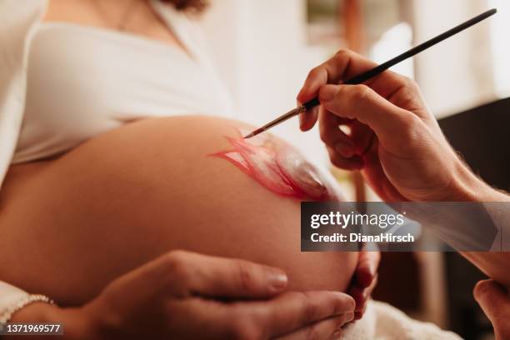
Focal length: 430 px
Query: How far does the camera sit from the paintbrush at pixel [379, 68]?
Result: It's roughly 0.29 m from the lens.
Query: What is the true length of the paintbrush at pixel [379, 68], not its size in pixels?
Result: I'd say 0.18 m.
